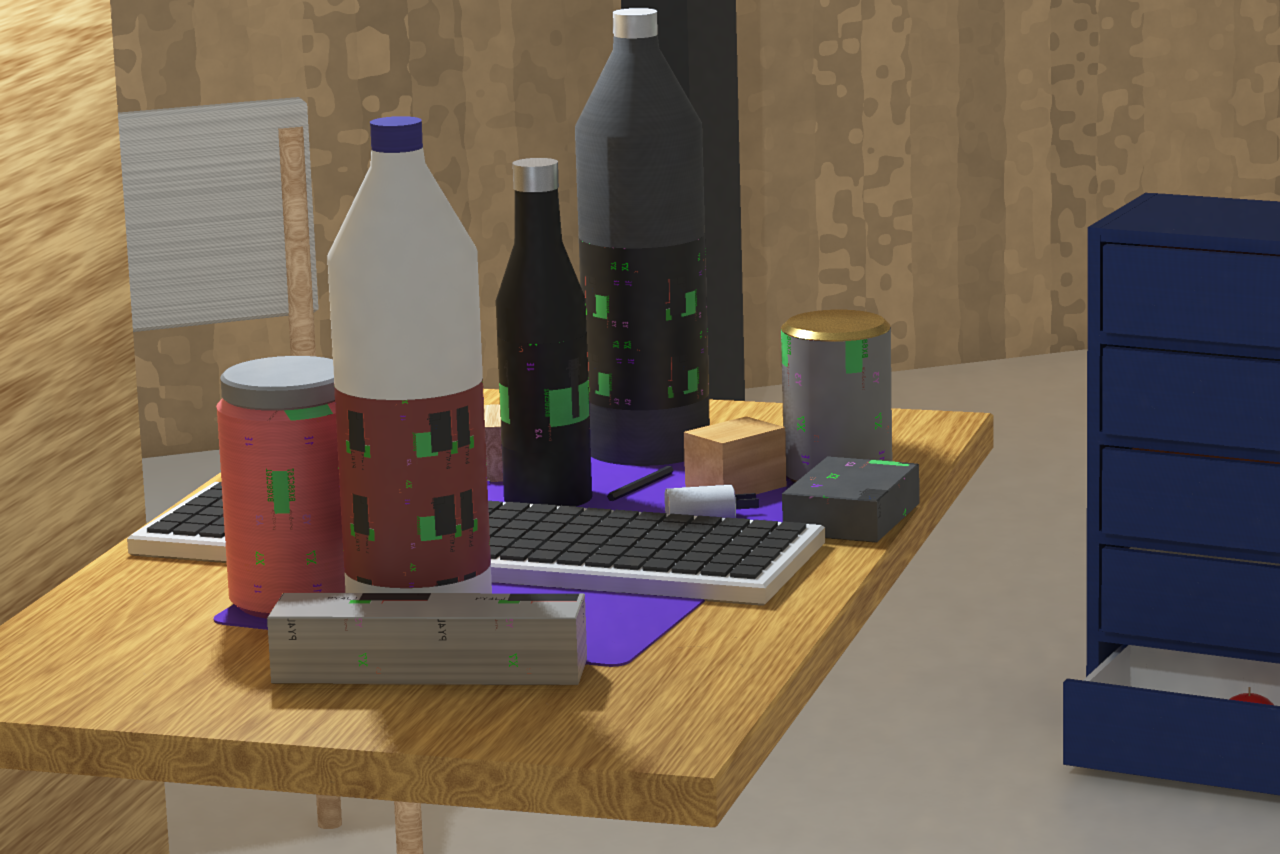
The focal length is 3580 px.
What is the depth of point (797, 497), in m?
2.316
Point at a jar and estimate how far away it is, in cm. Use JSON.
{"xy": [280, 480], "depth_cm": 215.8}
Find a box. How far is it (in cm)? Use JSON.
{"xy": [853, 497], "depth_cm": 230.4}
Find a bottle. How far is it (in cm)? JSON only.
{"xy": [642, 253], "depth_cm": 245.2}
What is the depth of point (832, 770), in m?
4.271
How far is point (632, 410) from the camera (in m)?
2.483
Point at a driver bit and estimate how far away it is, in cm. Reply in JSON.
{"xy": [640, 483], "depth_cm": 243.6}
